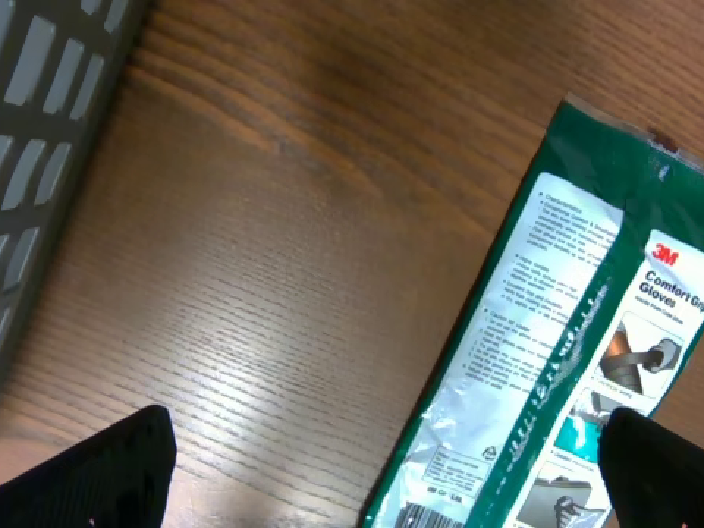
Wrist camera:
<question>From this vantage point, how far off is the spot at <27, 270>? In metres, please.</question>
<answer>0.207 metres.</answer>
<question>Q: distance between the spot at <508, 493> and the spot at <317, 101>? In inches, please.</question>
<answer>9.3 inches.</answer>
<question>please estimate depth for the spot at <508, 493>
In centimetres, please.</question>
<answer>26.0 centimetres.</answer>
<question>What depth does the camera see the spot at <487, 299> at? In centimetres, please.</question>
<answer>25.0 centimetres.</answer>
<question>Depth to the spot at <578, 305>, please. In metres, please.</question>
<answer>0.249 metres.</answer>
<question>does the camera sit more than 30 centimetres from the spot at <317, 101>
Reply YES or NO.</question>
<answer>NO.</answer>
